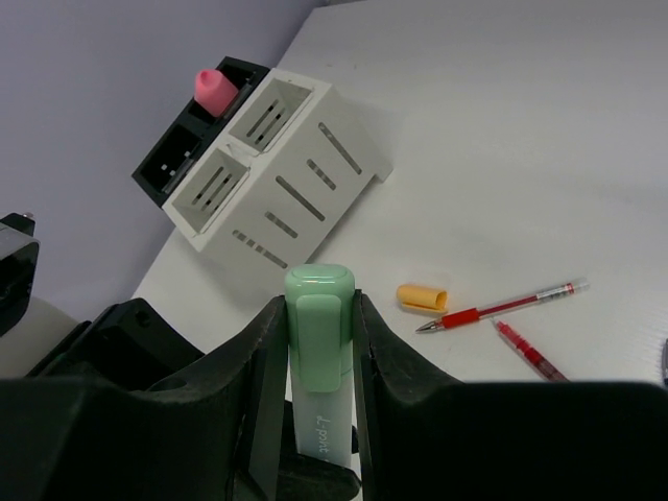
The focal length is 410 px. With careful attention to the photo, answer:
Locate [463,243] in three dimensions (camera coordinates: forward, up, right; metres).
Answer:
(0.372, 0.009, 0.115)

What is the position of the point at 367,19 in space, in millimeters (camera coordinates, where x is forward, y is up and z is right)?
(610, 349, 47)

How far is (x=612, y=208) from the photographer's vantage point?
1.041 feet

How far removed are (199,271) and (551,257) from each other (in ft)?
1.396

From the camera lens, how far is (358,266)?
423 mm

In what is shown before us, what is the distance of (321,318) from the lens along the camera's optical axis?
13.7 centimetres

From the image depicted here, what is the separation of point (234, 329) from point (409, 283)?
0.712 feet

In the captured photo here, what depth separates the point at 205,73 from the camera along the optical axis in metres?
0.444

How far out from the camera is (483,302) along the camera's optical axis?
0.339 m

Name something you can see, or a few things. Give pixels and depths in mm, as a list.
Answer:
- orange cap (422, 297): 350 mm

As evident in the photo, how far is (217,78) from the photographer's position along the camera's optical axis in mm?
440

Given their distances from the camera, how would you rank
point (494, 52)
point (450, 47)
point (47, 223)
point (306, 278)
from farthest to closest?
point (47, 223) → point (450, 47) → point (494, 52) → point (306, 278)

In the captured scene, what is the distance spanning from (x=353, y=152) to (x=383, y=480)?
368mm

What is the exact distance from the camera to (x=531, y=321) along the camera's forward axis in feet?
1.028

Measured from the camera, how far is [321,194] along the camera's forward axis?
16.02 inches

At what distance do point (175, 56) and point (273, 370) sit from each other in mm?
619

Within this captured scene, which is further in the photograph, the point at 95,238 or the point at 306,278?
the point at 95,238

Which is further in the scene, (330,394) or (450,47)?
(450,47)
